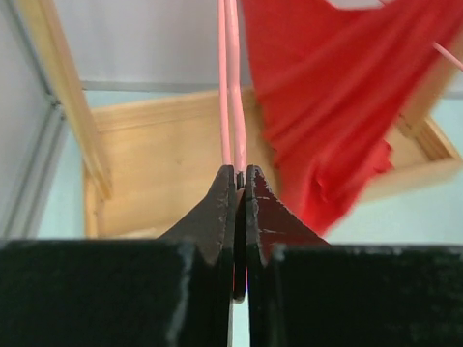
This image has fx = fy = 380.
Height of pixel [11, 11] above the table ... 0.16 m.
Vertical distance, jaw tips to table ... 0.38 m.
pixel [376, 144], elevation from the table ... 0.22 m.
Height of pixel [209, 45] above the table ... 0.09 m.
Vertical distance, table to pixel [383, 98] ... 0.27 m.
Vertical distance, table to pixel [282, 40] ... 0.23 m.
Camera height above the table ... 0.51 m.
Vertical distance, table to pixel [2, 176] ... 0.00 m.
